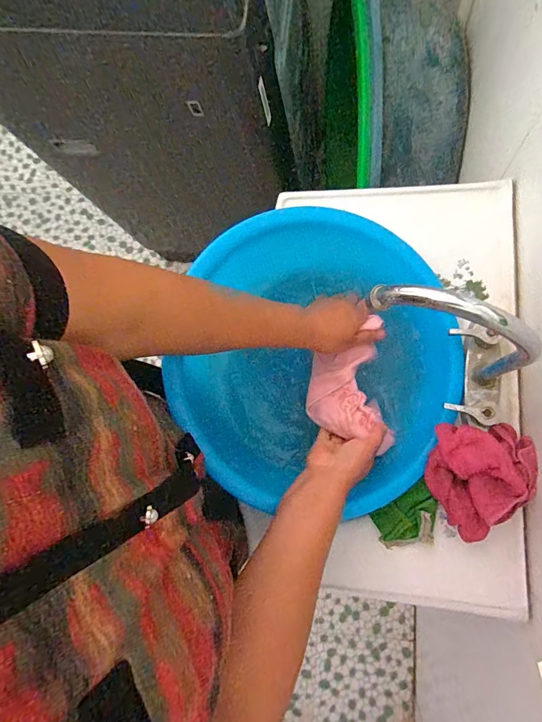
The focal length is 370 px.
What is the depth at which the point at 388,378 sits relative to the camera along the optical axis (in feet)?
1.756

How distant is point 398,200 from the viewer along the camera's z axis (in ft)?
1.762

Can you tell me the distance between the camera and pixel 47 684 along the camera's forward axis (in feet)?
0.589

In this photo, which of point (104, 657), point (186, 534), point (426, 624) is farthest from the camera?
point (426, 624)

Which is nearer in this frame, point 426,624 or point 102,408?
point 102,408

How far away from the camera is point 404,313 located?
1.768ft

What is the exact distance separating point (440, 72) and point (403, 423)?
0.726 m

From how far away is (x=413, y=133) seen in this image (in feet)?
2.411

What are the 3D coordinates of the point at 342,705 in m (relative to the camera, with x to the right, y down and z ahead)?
(0.235, 1.042, 1.101)

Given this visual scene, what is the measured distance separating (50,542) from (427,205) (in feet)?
1.877

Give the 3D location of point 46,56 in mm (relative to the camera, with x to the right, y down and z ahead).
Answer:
(-352, -499, 677)

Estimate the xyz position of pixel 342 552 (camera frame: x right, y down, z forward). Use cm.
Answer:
(10.4, 25.5, 48.7)

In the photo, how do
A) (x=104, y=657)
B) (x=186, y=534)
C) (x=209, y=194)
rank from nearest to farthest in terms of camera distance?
(x=104, y=657) → (x=186, y=534) → (x=209, y=194)

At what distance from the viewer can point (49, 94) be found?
752 mm

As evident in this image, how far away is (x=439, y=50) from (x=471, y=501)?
0.855 m

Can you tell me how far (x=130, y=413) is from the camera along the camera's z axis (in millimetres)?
253

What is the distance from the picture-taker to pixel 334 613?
3.746 feet

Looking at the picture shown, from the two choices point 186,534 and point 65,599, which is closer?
point 65,599

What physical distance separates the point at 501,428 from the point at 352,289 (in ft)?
0.904

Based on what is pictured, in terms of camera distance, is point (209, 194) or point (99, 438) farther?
point (209, 194)

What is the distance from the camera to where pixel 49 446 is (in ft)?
0.664

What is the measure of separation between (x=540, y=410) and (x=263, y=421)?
1.198 ft

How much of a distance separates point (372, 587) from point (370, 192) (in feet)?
1.824
